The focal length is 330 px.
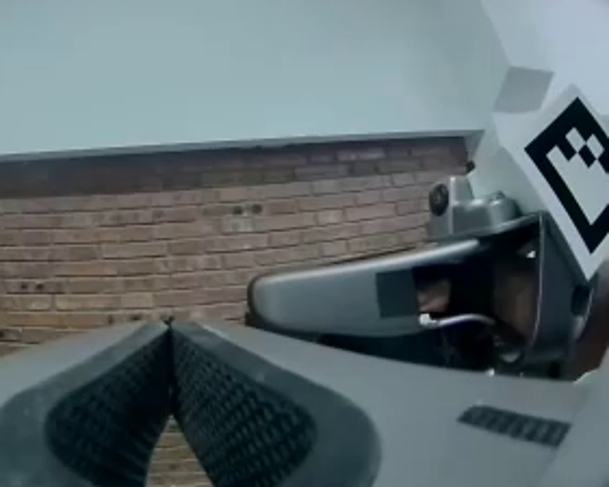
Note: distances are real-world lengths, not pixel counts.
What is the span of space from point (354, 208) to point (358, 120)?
345 mm

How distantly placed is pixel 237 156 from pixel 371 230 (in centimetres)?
61.4

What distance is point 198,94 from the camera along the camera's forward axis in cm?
98.0

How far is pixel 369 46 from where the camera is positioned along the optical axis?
1.26 m

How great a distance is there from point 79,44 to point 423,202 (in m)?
1.54

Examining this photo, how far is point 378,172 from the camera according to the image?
1419 millimetres

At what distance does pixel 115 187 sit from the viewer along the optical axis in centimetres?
100.0

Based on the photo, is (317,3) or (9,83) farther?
(317,3)

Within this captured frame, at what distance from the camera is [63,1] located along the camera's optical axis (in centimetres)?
75.4

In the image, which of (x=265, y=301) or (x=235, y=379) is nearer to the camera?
(x=235, y=379)

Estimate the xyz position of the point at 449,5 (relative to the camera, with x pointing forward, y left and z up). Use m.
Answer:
(1.422, -0.813, 1.078)

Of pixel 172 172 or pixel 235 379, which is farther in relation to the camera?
pixel 172 172

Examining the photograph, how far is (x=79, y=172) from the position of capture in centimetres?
94.1

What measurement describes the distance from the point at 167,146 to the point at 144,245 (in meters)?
0.36

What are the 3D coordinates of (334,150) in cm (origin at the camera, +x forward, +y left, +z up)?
(133.9, -13.3, 36.4)

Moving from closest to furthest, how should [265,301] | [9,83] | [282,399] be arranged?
[282,399] → [265,301] → [9,83]

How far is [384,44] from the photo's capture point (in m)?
1.29

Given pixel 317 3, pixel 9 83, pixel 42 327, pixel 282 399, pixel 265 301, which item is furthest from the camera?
pixel 317 3

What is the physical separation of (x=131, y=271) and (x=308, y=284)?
1056 millimetres

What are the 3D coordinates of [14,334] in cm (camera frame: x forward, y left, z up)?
(86.7, 96.0, -39.7)

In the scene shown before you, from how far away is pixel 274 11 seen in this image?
1.09 meters

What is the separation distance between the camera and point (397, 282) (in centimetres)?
15.2

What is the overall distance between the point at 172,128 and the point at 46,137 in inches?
16.96
